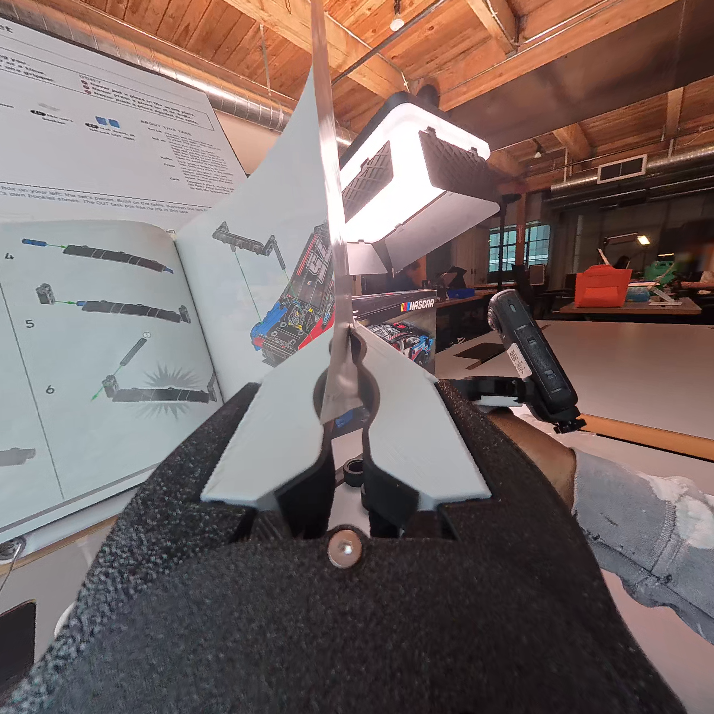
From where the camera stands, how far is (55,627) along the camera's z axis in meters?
0.274

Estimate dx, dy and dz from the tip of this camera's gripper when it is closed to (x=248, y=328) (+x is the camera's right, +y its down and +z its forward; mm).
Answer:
(-88, -9, 90)

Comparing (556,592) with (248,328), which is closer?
(556,592)

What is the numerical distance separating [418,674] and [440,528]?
2.2cm

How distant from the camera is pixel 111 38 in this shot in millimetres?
2066

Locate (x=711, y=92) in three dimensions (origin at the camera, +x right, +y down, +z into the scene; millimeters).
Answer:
(5112, -3819, 4323)

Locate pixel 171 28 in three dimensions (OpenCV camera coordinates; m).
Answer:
(-1.754, -3.111, 2.839)

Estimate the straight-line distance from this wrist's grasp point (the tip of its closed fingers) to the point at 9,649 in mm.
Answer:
417

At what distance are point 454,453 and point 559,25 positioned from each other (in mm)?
4487

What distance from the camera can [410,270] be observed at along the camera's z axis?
3.990 meters

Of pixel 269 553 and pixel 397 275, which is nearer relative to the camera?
pixel 269 553

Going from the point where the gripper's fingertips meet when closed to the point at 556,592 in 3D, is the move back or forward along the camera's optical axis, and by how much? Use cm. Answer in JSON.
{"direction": "back", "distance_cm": 10.3}

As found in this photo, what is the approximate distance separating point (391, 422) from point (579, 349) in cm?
115.0

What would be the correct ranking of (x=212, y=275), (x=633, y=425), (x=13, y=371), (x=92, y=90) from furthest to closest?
(x=633, y=425) → (x=92, y=90) → (x=212, y=275) → (x=13, y=371)

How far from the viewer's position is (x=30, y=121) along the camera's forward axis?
9.63 inches

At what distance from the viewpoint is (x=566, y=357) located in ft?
2.926

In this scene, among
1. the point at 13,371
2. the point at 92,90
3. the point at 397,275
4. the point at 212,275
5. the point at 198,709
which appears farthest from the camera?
the point at 397,275

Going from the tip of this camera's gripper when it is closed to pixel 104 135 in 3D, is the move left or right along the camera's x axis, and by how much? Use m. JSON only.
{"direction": "left", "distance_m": 0.234}

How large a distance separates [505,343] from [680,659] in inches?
10.39

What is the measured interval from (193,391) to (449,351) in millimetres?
926

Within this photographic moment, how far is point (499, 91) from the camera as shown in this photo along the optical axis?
323.3 cm

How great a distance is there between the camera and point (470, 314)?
4.186m

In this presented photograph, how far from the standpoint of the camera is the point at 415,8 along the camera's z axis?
281.0 centimetres

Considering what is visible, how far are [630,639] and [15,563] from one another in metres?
0.267

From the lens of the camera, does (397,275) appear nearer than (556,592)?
No

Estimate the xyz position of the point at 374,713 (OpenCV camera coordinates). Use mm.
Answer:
(2, 43, 36)

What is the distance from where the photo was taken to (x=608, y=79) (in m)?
2.648
